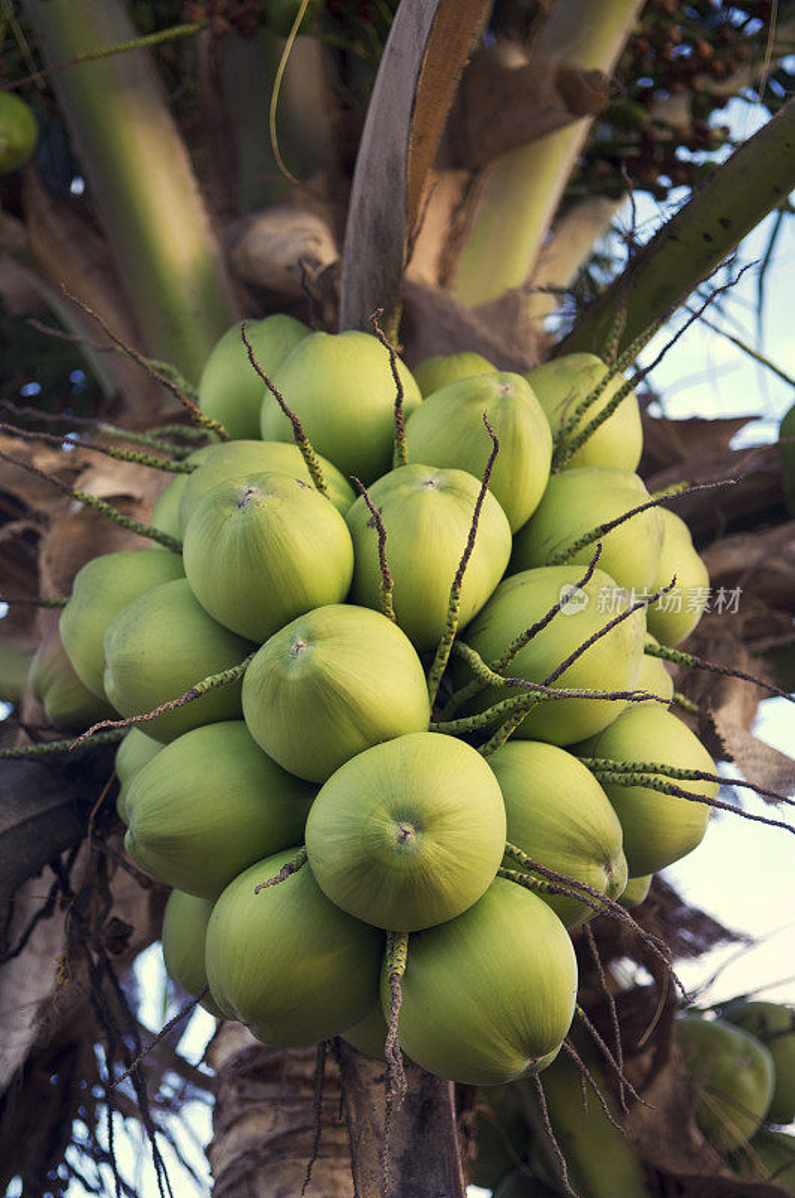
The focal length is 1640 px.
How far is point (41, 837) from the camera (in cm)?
183.2
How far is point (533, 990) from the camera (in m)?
1.377
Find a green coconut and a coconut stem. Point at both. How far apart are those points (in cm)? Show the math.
Green coconut: pixel (488, 990), depth ≈ 137.2 cm
Coconut stem: pixel (458, 577), depth ≈ 145.2 cm
Offset in the image plane ≈ 34.8 cm
Depth offset = 145.2 - 137.2 = 8.0 cm
Straight-line distance = sqrt(offset in the image plane^2 + depth offset^2) = sqrt(34.8^2 + 8.0^2) = 35.7 cm
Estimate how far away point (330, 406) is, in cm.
173.1
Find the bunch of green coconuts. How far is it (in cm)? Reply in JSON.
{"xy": [387, 704], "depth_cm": 142.7}
